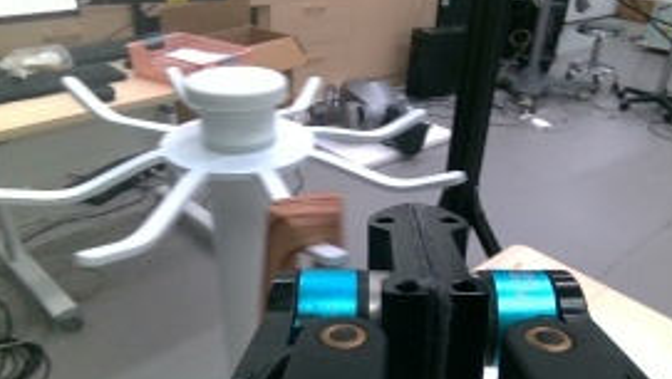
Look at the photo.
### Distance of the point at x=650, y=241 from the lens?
203.1 cm

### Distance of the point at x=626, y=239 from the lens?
203.9 cm

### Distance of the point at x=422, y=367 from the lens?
8.2 cm

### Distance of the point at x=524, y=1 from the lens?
356.8 cm

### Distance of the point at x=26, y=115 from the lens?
126.4 cm

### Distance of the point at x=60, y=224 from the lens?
198.7 cm

